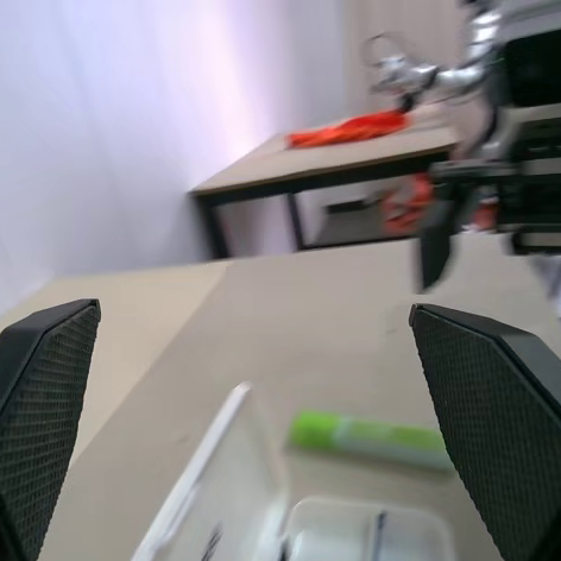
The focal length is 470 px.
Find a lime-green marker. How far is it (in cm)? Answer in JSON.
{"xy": [409, 445], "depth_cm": 31.1}
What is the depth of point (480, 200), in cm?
24.8
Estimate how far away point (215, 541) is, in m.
0.232
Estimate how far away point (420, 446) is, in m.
0.307
